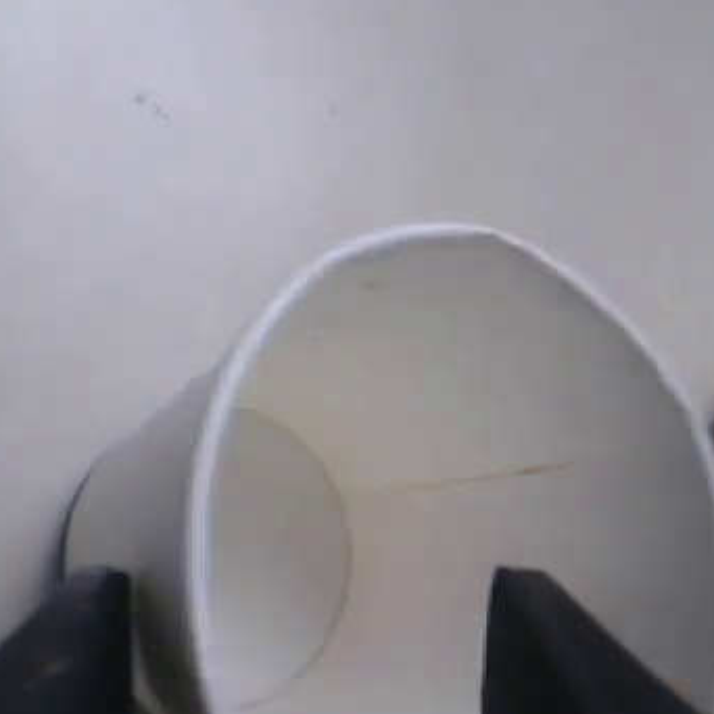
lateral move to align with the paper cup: 1.9 centimetres to the right
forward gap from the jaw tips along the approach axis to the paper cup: 4.6 centimetres
